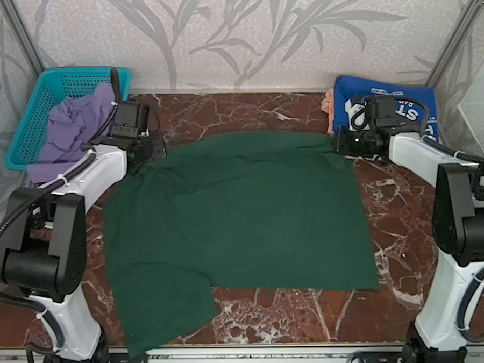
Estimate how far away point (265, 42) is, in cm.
115.4
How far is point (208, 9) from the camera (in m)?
1.07
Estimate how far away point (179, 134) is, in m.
1.15
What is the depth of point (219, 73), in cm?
123.6
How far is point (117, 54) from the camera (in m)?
1.17
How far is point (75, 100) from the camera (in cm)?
119.3
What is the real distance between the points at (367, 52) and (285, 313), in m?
0.78
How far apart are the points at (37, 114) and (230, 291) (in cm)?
69.7
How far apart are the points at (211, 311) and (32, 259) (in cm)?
45.2
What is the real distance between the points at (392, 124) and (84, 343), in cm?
69.8
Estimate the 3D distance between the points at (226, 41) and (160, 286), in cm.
67.9
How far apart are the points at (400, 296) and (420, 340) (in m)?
0.20
